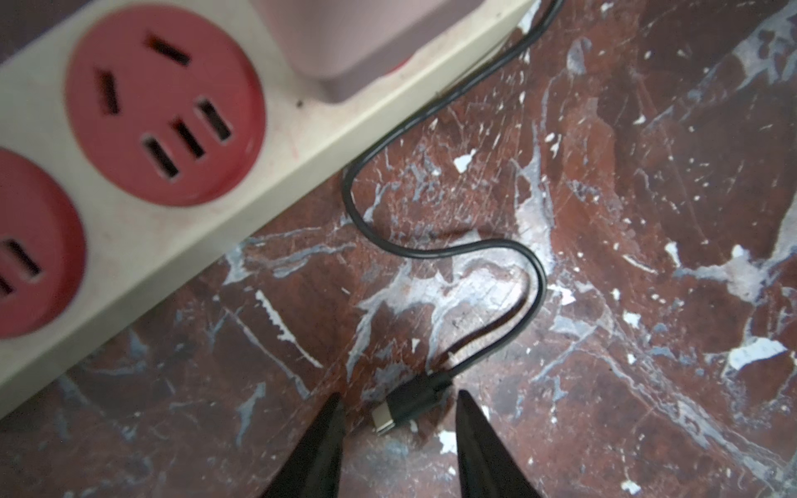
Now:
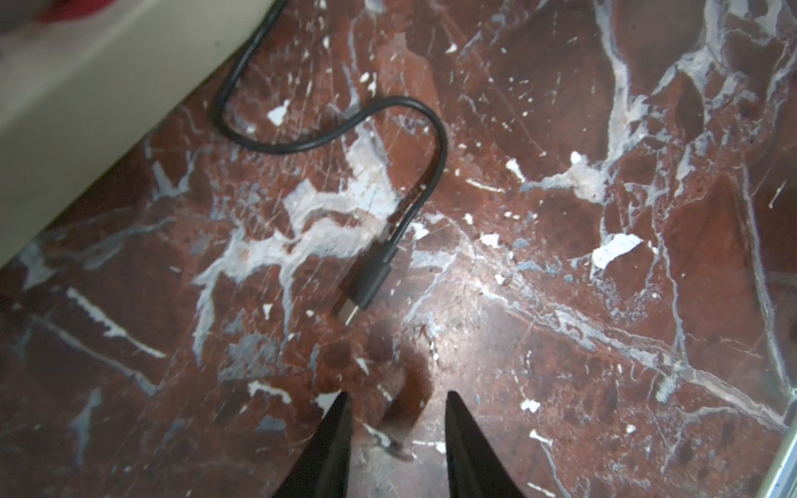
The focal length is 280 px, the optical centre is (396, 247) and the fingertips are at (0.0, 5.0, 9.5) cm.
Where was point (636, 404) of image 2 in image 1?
out of view
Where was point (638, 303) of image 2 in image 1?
[764, 412]
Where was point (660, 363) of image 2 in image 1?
[771, 477]
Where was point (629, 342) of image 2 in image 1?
[745, 448]
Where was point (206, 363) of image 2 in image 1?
[354, 381]
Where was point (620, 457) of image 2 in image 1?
out of view
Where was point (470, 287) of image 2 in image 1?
[601, 361]
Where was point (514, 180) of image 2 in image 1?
[669, 263]
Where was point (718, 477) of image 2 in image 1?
out of view
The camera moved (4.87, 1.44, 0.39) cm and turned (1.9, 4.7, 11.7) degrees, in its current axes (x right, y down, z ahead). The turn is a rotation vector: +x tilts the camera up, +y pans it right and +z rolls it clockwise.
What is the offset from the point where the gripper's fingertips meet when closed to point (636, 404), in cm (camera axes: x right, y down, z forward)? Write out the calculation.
Match in image 1: out of view, so can't triangulate
Depth ≈ 12.9 cm
Right of the camera ≈ 11.1 cm
Down from the camera ≈ 6.8 cm
Offset = (right, down, depth) - fingertips = (11.1, 6.8, 12.9) - (0.0, 5.0, 9.5) = (11.1, 1.8, 3.4) cm
Between the fingers? no
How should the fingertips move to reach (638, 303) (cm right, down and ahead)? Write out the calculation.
Match in image 1: (764, 412)
Lens distortion: small
Without the rotation = (764, 412) rotated by (-1.9, -4.7, -11.7) degrees = (735, 338)
Disparity in x = 735 - 638 = 97 px
Pixels from centre = 735 - 396 = 339 px
Depth = (focal length × move right - pixels from centre × move ahead) / disparity = (280 × 4.87 - 339 × 0.39) / 97 = (1363.6 - 132.21) / 97 = 1231.39 / 97 = 12.7 cm
Right of the camera = (x - centre x) × depth / focal length = (638 - 396) × 12.7 / 280 = 11.0 cm
Down from the camera = (y - centre y) × depth / focal length = (303 - 247) × 12.7 / 280 = 2.5 cm
Offset = (right, down, depth) - fingertips = (11.0, 2.5, 12.7) - (0.0, 5.0, 9.5) = (11.0, -2.5, 3.2) cm
Between the fingers? no
